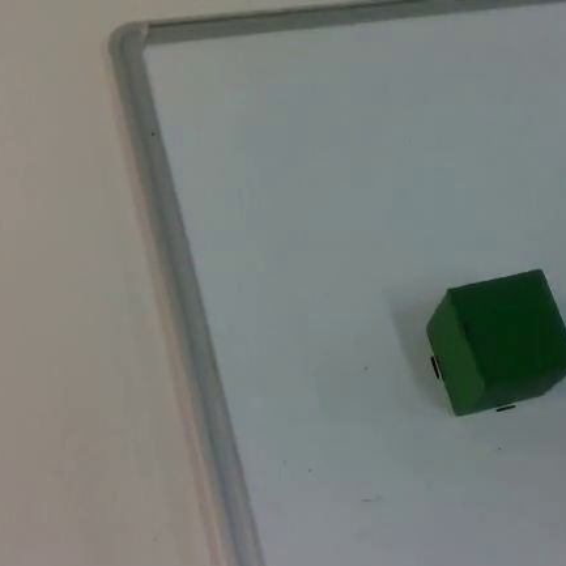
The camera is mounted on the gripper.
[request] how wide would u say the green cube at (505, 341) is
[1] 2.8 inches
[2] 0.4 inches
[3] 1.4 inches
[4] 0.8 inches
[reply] 1
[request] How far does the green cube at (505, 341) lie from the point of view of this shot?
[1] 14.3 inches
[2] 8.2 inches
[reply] 1
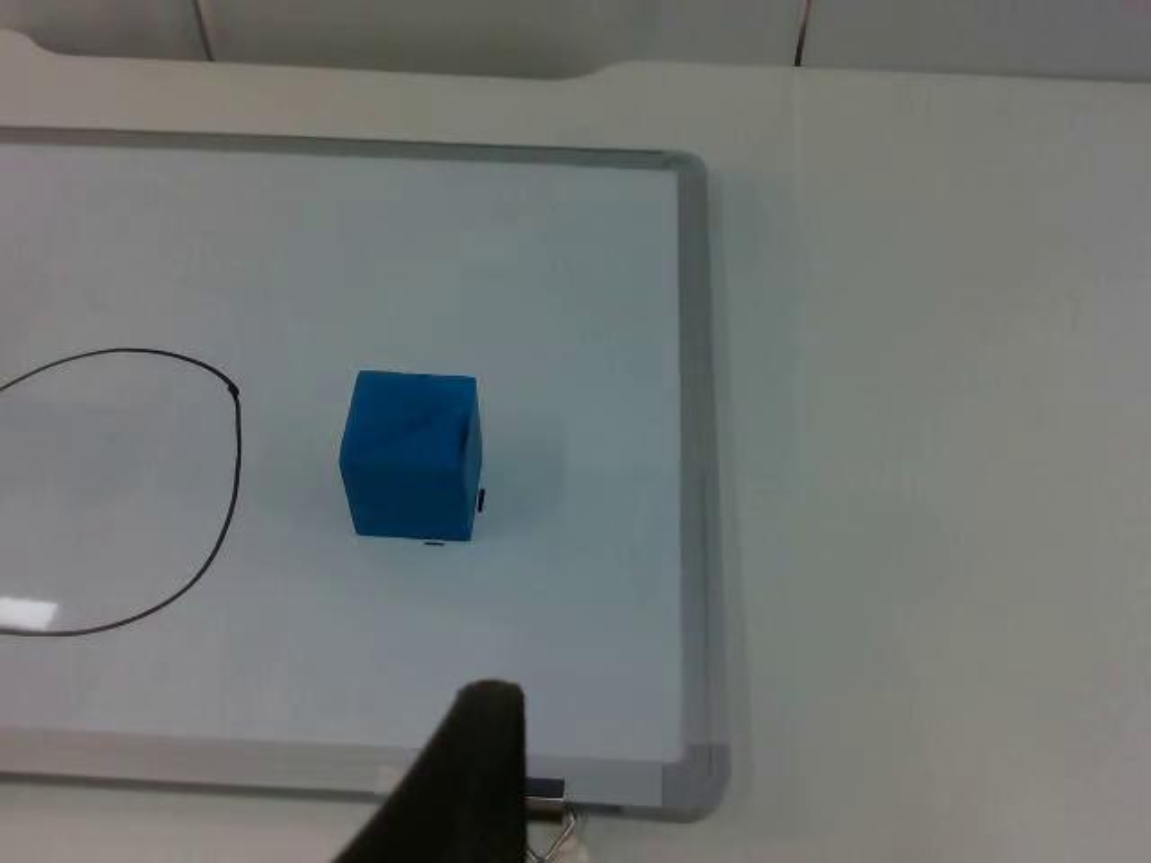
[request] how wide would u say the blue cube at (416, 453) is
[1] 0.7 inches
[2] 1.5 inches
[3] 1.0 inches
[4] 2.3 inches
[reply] 4
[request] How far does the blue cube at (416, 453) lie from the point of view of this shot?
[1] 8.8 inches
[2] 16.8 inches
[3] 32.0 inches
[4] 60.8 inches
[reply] 2
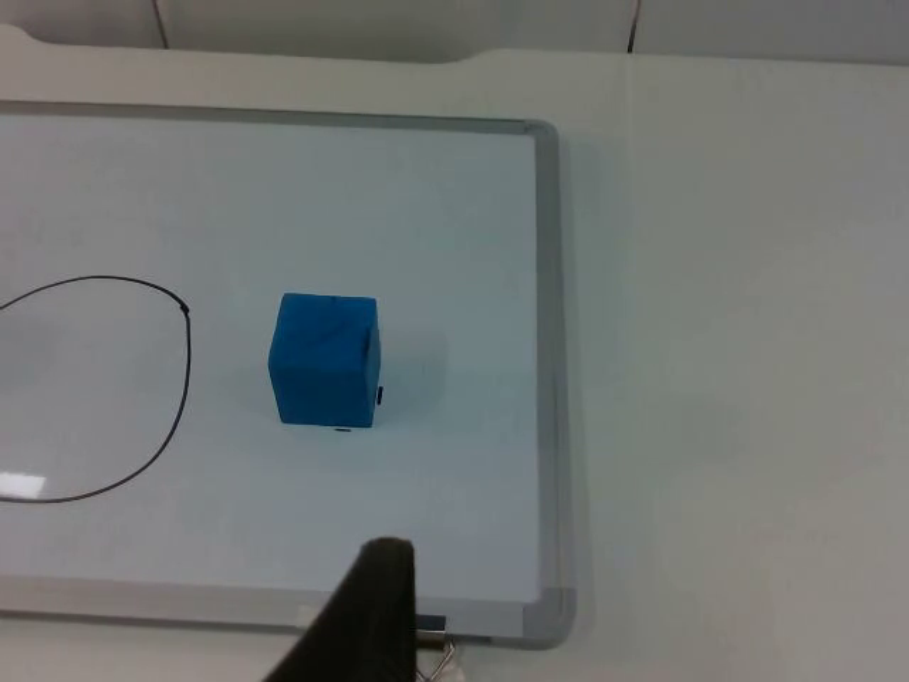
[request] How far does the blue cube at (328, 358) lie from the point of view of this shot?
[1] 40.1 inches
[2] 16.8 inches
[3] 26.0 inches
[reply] 2
